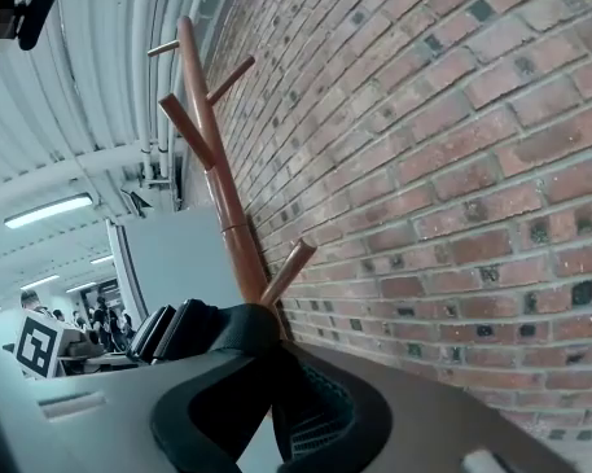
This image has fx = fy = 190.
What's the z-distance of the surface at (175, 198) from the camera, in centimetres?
approx. 264 centimetres
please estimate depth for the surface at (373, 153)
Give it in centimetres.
approx. 39 centimetres
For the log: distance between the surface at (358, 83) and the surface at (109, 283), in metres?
approx. 6.15 metres
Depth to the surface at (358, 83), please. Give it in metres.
approx. 0.36 metres
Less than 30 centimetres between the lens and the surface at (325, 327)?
no
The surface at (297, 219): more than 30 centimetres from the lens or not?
yes
